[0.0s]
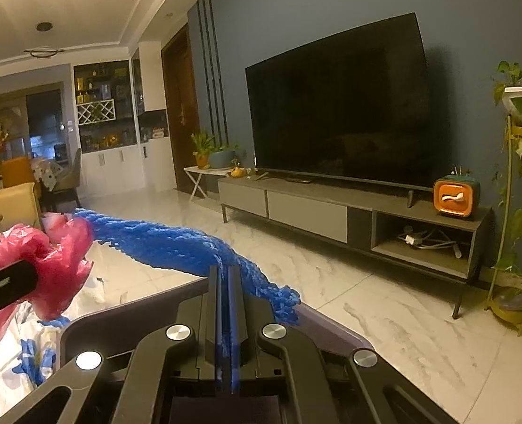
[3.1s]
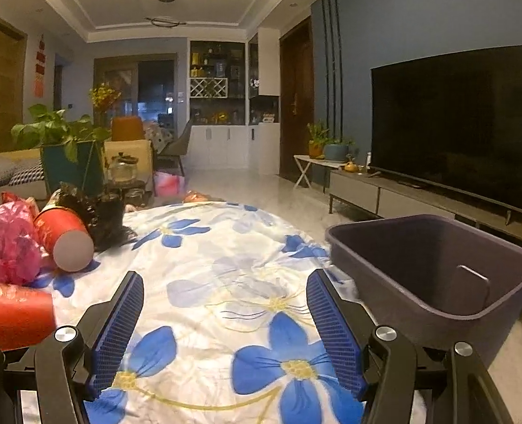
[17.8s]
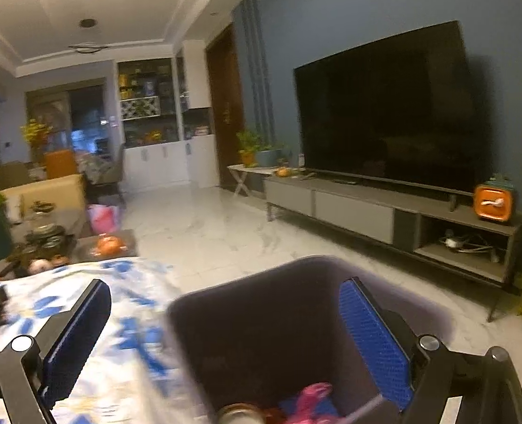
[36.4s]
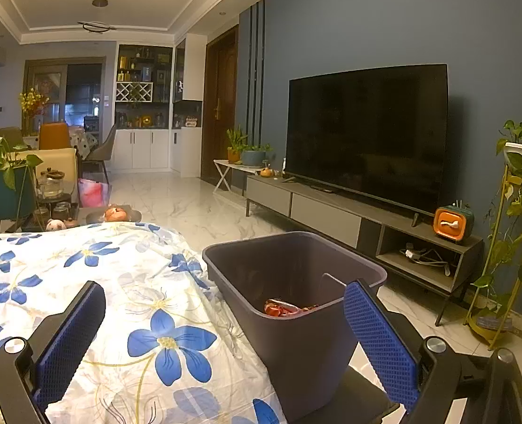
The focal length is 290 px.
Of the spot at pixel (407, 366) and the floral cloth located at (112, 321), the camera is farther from the floral cloth located at (112, 321).
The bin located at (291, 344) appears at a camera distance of 0.31 m.
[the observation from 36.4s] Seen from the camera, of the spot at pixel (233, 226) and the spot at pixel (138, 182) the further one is the spot at pixel (138, 182).
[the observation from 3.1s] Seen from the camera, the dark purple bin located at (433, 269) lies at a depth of 0.40 m.
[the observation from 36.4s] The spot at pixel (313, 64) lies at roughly 2.34 m from the camera.
